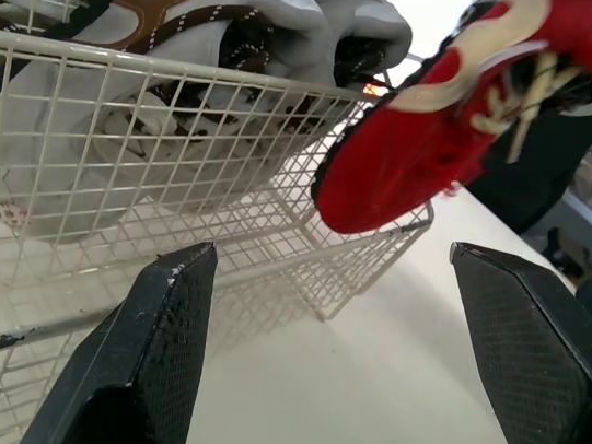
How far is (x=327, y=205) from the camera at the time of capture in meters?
0.21

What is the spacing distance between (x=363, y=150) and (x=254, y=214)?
17.3 centimetres

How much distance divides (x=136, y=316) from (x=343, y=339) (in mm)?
258

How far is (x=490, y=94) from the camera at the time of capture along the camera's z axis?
0.16 m

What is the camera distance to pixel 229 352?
249 mm

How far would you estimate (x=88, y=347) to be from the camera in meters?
0.06

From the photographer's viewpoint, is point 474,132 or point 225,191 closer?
point 474,132

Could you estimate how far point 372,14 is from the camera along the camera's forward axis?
0.680 feet

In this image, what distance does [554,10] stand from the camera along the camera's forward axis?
141mm

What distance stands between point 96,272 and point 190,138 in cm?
11.4

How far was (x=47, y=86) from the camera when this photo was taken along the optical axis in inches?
5.41

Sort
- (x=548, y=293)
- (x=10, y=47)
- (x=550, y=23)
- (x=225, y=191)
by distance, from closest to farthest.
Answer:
(x=548, y=293) < (x=10, y=47) < (x=550, y=23) < (x=225, y=191)

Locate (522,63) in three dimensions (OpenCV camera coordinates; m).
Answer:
(0.081, -0.057, 0.154)

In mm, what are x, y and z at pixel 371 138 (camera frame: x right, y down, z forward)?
(32, -35, 182)

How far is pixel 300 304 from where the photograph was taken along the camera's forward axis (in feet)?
1.02

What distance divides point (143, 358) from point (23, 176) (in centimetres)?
12.8

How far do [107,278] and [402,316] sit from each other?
9.25 inches

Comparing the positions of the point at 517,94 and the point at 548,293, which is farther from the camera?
the point at 517,94

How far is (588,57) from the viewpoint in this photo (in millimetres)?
142

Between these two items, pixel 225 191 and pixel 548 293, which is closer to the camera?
pixel 548 293

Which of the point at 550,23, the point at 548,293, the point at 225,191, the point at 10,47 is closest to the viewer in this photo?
the point at 548,293

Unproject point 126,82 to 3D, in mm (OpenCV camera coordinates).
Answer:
(-56, -46, 141)

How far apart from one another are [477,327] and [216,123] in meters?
0.13
